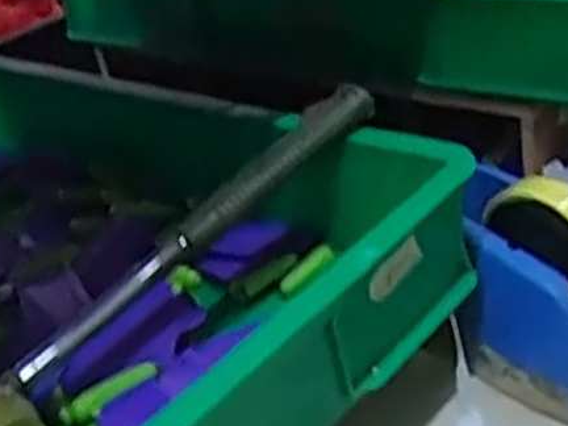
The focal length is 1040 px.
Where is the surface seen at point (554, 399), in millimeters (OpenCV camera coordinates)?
(142, 98, 536)

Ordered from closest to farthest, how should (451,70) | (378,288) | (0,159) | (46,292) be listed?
(378,288) < (46,292) < (451,70) < (0,159)

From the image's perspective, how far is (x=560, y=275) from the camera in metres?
0.512

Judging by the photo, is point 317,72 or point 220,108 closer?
point 220,108

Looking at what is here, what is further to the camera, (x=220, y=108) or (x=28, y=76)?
(x=28, y=76)

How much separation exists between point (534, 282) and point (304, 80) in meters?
0.302

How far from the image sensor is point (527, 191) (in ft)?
1.726

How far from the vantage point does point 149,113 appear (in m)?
0.652

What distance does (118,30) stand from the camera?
85.2 centimetres

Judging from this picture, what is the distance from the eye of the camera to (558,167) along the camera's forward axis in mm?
684

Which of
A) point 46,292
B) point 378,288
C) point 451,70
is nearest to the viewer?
point 378,288

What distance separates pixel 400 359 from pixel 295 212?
137 mm

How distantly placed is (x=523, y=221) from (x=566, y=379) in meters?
0.084

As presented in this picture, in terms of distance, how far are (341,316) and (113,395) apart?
0.114 meters

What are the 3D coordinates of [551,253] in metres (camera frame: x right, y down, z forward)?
(0.138, 0.021, 0.529)

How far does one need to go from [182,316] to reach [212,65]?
1.085ft

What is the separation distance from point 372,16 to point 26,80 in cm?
24.0

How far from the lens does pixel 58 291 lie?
0.582 meters

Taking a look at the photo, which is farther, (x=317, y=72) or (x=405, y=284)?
(x=317, y=72)

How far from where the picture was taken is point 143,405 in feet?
1.617

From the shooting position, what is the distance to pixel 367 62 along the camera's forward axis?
71.8cm

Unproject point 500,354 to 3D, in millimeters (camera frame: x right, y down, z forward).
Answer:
(117, 77, 555)

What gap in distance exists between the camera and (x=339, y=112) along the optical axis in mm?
543
